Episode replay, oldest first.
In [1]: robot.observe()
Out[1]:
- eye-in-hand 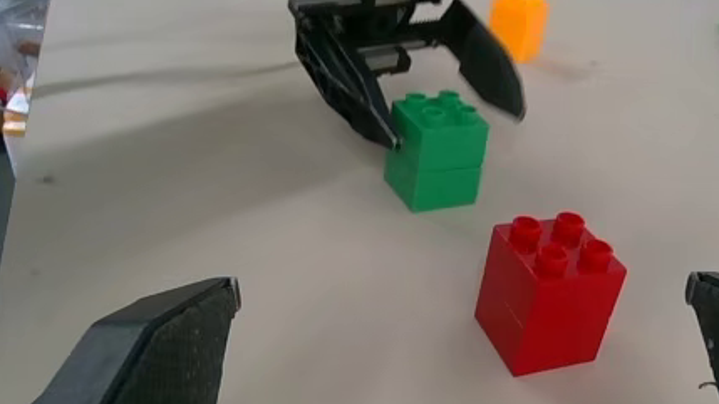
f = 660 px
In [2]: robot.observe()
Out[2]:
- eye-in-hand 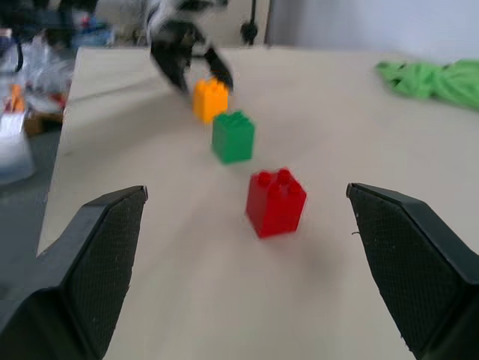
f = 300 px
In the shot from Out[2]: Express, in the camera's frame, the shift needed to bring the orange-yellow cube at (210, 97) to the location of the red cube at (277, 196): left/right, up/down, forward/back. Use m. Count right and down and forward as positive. [+0.057, +0.107, -0.146]
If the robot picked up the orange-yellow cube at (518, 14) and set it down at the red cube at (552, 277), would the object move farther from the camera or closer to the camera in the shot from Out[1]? closer
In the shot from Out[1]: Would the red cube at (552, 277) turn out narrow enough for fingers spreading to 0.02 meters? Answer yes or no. No
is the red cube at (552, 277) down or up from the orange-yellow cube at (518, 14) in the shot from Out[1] down
